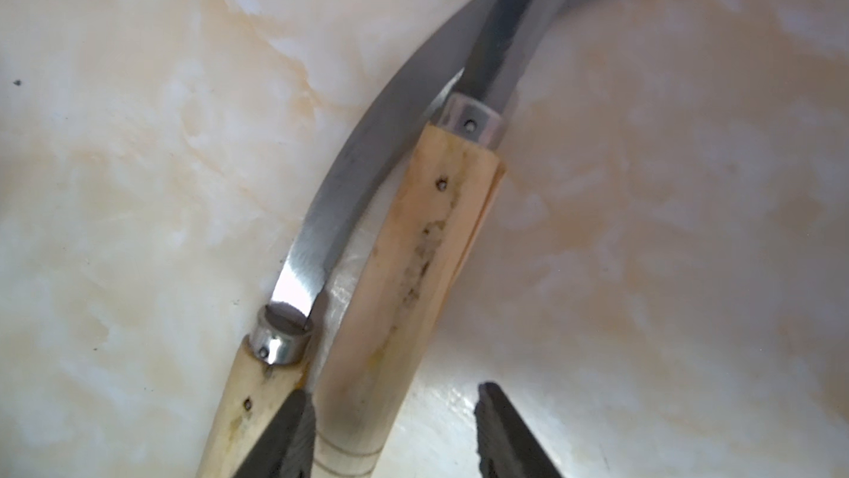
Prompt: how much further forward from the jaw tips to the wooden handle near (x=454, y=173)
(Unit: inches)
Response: Approximately 0.8 inches

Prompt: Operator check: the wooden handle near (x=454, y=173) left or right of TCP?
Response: Right

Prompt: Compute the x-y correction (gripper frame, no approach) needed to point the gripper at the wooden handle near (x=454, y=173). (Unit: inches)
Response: 0.5 inches to the right, 1.9 inches up

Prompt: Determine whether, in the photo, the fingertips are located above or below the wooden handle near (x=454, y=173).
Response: Below

